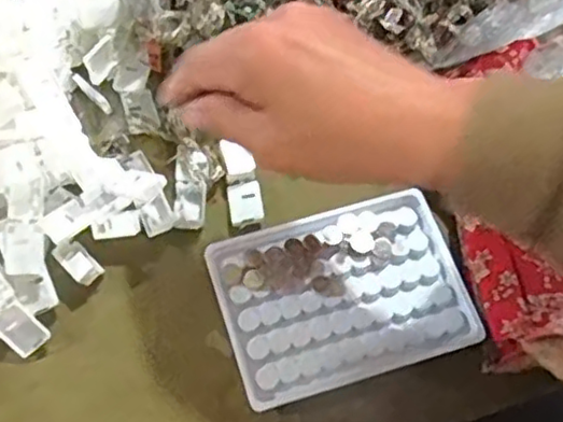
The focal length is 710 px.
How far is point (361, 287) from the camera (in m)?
0.380
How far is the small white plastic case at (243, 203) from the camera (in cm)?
41.9
